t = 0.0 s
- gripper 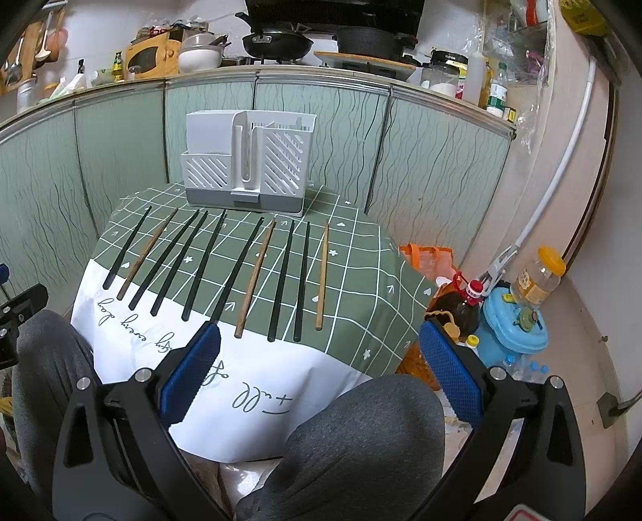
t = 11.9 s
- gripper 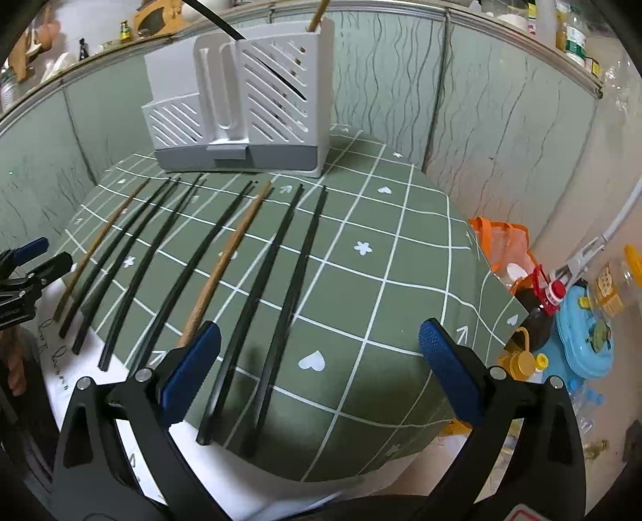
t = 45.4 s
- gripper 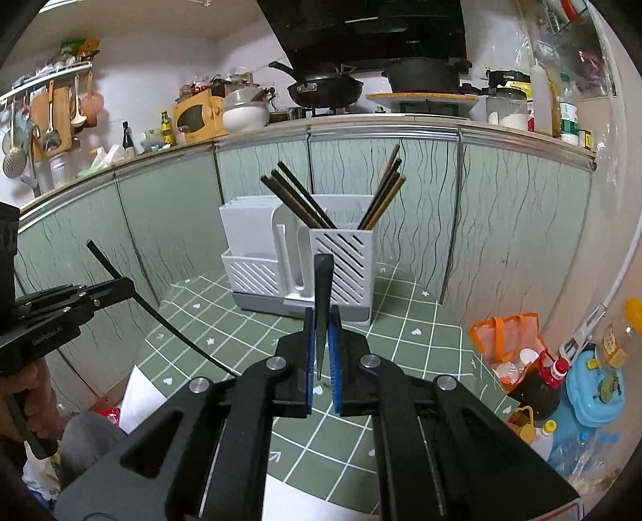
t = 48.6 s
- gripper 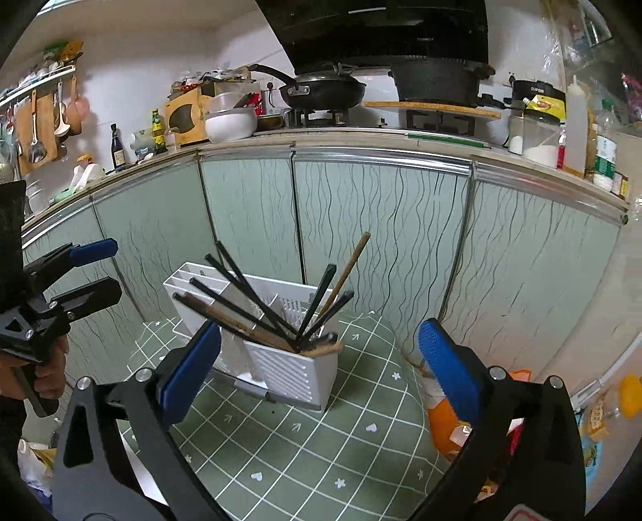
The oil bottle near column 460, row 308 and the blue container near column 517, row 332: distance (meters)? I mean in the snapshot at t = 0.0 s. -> 0.220
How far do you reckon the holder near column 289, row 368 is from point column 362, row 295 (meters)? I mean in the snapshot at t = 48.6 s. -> 0.501
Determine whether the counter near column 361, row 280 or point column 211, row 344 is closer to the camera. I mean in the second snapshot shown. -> point column 211, row 344
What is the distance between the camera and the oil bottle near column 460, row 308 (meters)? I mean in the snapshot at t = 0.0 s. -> 0.581
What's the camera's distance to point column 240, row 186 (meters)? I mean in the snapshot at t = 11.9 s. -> 0.262
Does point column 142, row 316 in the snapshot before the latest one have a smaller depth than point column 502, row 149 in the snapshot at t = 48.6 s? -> Nope
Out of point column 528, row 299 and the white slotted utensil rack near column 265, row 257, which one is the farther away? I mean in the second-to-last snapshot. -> point column 528, row 299
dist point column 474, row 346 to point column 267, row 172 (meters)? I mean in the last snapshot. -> 0.791
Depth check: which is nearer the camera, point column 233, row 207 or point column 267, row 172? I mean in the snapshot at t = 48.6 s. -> point column 267, row 172
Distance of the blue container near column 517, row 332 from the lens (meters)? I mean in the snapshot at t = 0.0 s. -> 0.523
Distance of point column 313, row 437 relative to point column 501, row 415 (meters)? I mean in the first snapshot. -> 0.173
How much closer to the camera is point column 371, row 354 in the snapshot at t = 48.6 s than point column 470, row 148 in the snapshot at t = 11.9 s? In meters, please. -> 0.082
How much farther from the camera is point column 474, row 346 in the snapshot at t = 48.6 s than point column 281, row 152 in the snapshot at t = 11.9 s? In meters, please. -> 0.314
